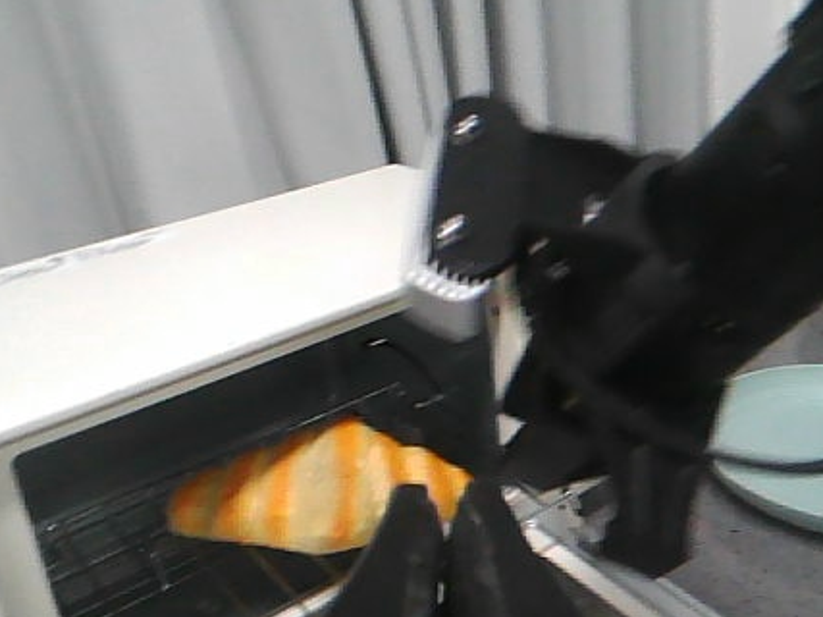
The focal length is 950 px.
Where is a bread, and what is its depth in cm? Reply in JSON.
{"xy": [313, 492], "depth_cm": 46.3}
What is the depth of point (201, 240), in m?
0.55
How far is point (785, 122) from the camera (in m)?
0.24
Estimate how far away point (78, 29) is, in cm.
66.6
